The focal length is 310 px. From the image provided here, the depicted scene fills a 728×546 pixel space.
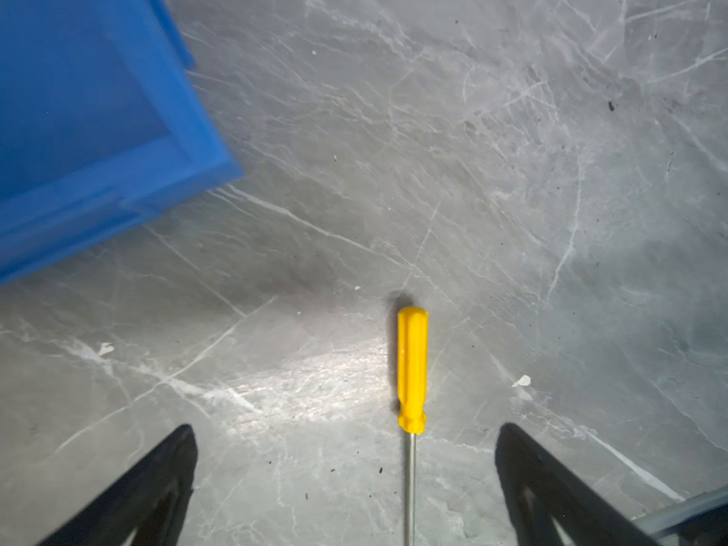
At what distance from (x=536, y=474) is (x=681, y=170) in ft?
0.829

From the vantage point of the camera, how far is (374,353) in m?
0.185

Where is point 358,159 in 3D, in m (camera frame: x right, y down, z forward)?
(-0.004, -0.061, 0.173)

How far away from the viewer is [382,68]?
0.172m

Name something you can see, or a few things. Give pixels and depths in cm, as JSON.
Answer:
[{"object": "screwdriver", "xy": [412, 369], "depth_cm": 17.3}]

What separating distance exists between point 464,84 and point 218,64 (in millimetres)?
138

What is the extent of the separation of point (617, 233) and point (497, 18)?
0.151m

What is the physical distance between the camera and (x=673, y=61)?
8.39 inches

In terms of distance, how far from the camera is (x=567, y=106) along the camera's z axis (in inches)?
7.83

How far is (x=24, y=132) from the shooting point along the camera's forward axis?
0.140 m

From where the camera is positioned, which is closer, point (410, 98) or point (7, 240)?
point (7, 240)

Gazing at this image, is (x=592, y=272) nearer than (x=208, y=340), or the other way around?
(x=208, y=340)

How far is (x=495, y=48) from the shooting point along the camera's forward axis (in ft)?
0.609

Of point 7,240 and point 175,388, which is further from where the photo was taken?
point 175,388

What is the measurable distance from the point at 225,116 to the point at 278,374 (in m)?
0.135

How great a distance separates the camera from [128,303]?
0.155m

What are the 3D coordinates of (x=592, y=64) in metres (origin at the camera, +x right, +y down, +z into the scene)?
(0.146, -0.124, 0.200)

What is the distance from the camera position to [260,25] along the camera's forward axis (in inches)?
6.18
